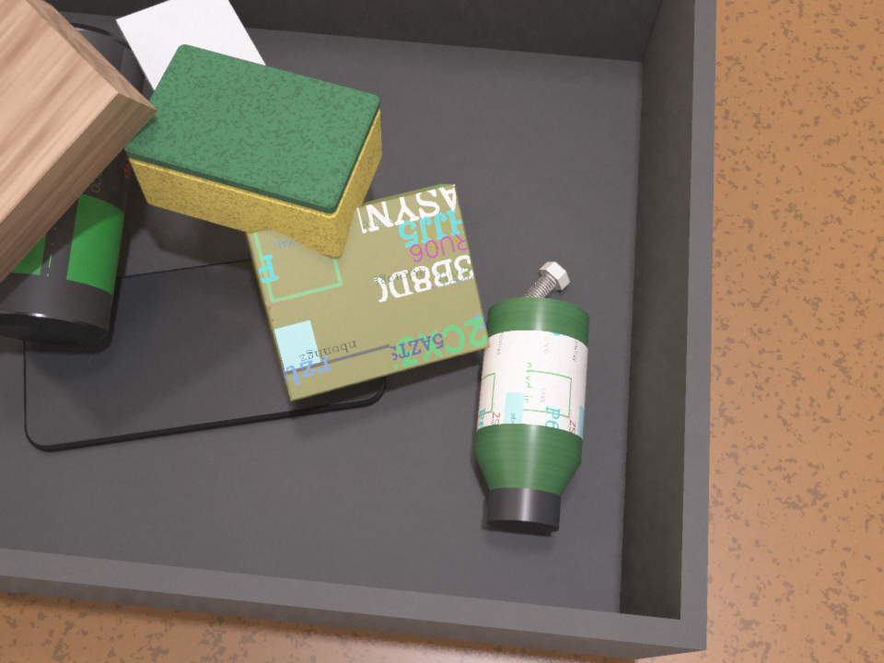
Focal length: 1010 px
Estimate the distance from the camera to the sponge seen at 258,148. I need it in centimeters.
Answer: roughly 38.5 centimeters
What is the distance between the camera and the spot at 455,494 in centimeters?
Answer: roughly 44.5 centimeters
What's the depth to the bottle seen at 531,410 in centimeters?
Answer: roughly 41.1 centimeters
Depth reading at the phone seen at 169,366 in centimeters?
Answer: roughly 45.6 centimeters
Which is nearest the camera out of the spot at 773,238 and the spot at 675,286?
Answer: the spot at 675,286
